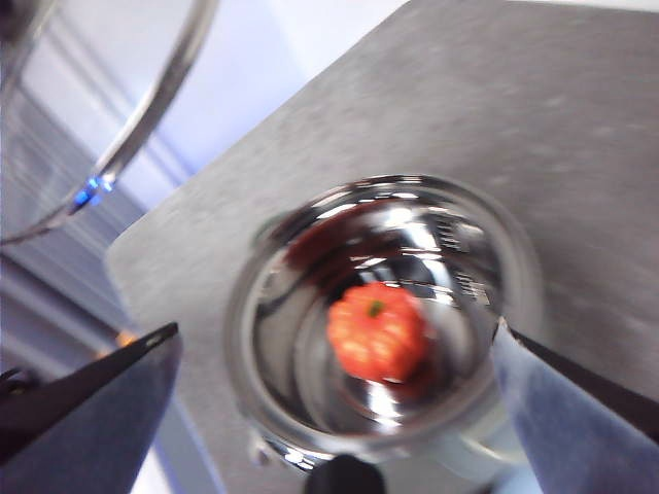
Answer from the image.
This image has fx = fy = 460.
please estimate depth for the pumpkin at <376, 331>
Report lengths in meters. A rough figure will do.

0.35m

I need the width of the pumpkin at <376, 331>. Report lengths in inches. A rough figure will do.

3in

